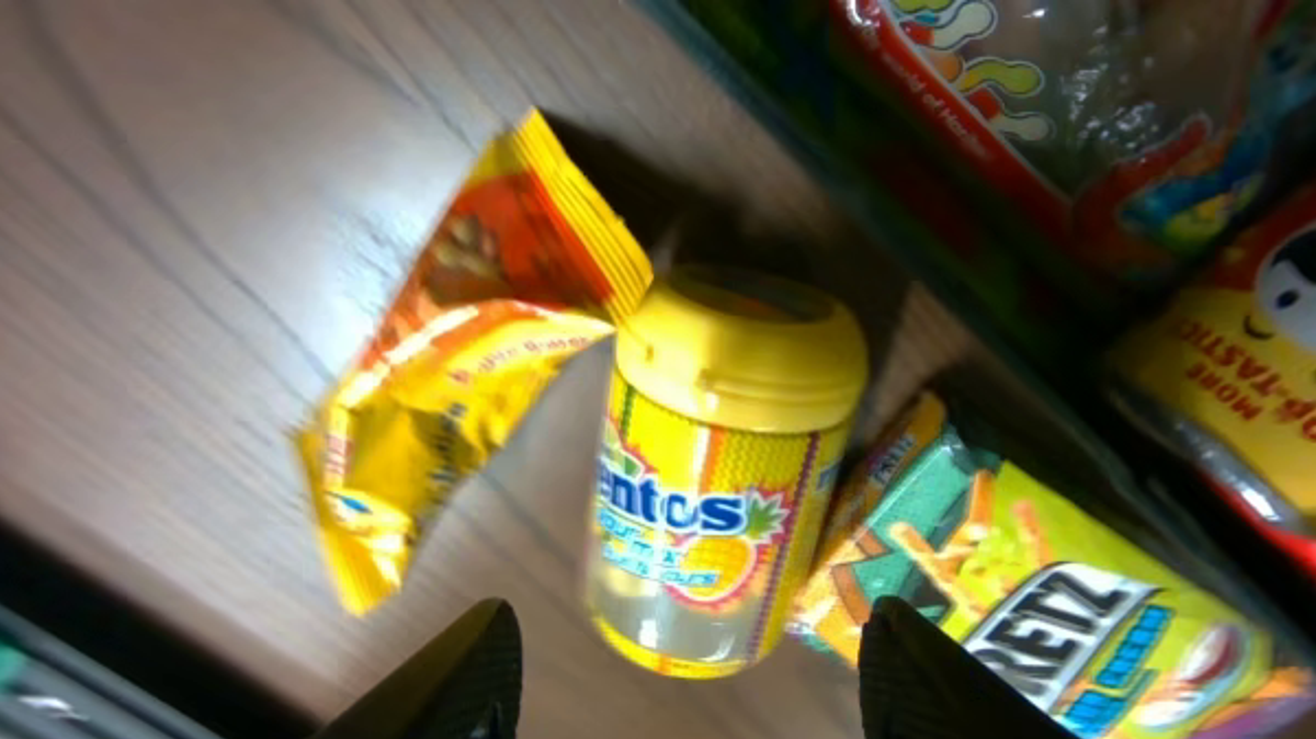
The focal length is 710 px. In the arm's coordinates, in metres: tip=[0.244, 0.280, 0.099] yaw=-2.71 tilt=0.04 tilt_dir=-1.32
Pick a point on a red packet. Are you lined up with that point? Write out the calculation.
Red packet: at (1303, 376)
Going straight down, the gripper lands at: (681, 452)
Error right in the picture ≈ 0.117 m
Error up in the picture ≈ 0.021 m
Picture right, in the arm's axes = (cos(yaw), sin(yaw)) = (cos(-2.71), sin(-2.71)) = (-0.908, -0.418)
Picture up, in the arm's axes = (-sin(yaw), cos(yaw)) = (0.418, -0.908)
Move = error right × picture right + error up × picture up = 0.117 × (-0.908, -0.418) + 0.021 × (0.418, -0.908) = (-0.097, -0.068) m
New position = tip + move = (0.244, 0.280) + (-0.097, -0.068) = (0.147, 0.212) m
Distance to move = √((-0.097)² + (-0.068)²) = 0.118 m
Lined up (within 0.02 m)? 0.118 ≥ 0.02, so no
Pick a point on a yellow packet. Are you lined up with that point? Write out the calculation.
Yellow packet: at (461, 384)
Going straight down, the gripper lands at: (681, 452)
Error right in the picture ≈ -0.053 m
Error up in the picture ≈ 0.005 m
Picture right, in the arm's axes = (cos(yaw), sin(yaw)) = (cos(-2.71), sin(-2.71)) = (-0.908, -0.418)
Picture up, in the arm's axes = (-sin(yaw), cos(yaw)) = (0.418, -0.908)
Move = error right × picture right + error up × picture up = -0.053 × (-0.908, -0.418) + 0.005 × (0.418, -0.908) = (0.050, 0.018) m
New position = tip + move = (0.244, 0.280) + (0.050, 0.018) = (0.294, 0.298) m
Distance to move = √(0.050² + 0.018²) = 0.053 m
Lined up (within 0.02 m)? 0.053 ≥ 0.02, so no
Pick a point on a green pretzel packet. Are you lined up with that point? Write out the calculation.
Green pretzel packet: at (1064, 615)
Going straight down, the gripper lands at: (681, 452)
Error right in the picture ≈ 0.100 m
Error up in the picture ≈ -0.057 m
Picture right, in the arm's axes = (cos(yaw), sin(yaw)) = (cos(-2.71), sin(-2.71)) = (-0.908, -0.418)
Picture up, in the arm's axes = (-sin(yaw), cos(yaw)) = (0.418, -0.908)
Move = error right × picture right + error up × picture up = 0.100 × (-0.908, -0.418) + (-0.057) × (0.418, -0.908) = (-0.115, 0.010) m
New position = tip + move = (0.244, 0.280) + (-0.115, 0.010) = (0.129, 0.290) m
Distance to move = √((-0.115)² + 0.010²) = 0.115 m
Lined up (within 0.02 m)? 0.115 ≥ 0.02, so no
